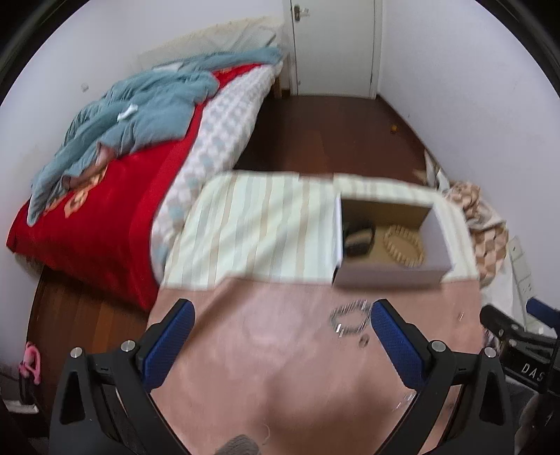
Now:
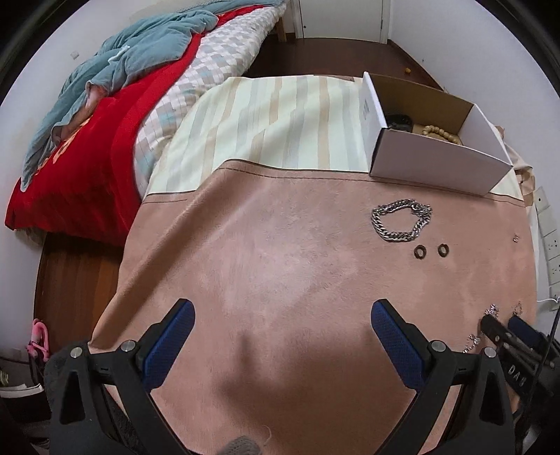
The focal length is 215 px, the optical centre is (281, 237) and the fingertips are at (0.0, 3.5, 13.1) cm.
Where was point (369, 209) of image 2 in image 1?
[330, 310]
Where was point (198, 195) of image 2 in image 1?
[208, 298]
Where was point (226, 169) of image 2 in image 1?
[227, 283]
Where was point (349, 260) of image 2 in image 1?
[312, 348]
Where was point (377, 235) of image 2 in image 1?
[333, 329]
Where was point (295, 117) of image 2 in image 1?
[280, 233]
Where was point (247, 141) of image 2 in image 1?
[243, 256]
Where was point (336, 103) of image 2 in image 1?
[314, 216]
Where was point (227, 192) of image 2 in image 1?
[229, 298]
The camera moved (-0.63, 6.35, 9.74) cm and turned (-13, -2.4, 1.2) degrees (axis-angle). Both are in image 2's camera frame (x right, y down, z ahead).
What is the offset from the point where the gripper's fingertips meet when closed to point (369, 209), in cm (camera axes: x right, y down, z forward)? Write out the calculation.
In image 1: (330, 310)
Lens distortion: too large to triangulate
Estimated depth ≈ 19.6 cm
Right of the camera ≈ 8.6 cm
Down from the camera ≈ -2.8 cm
From the fingertips = (right, down, depth) - fingertips = (8.6, -2.8, 19.6) - (0.0, 3.5, 13.1) = (8.6, -6.3, 6.5) cm
If I closed now, would that point be between the fingertips? no
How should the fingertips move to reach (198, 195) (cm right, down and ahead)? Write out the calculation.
In image 1: (208, 298)
Lens distortion: too large to triangulate
Estimated depth ≈ 19.5 cm
Right of the camera ≈ -8.1 cm
Down from the camera ≈ -4.1 cm
From the fingertips = (right, down, depth) - fingertips = (-8.1, -4.1, 19.5) - (0.0, 3.5, 13.1) = (-8.1, -7.6, 6.4) cm
If I closed now, would that point be between the fingertips? no
